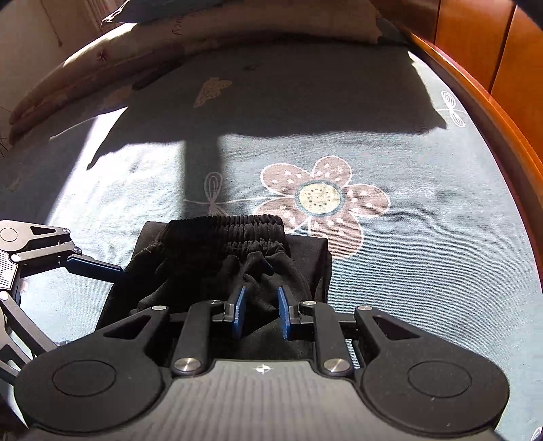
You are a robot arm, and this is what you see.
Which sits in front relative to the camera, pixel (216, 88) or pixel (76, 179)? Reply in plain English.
Pixel (76, 179) is nearer.

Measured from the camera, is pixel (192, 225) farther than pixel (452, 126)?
No

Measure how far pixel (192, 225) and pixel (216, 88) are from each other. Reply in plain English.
approx 0.396 metres

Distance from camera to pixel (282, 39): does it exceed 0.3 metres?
Yes

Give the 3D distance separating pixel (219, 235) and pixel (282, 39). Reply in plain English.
Around 0.691 metres.

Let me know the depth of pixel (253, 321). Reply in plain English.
About 0.165 metres from the camera.

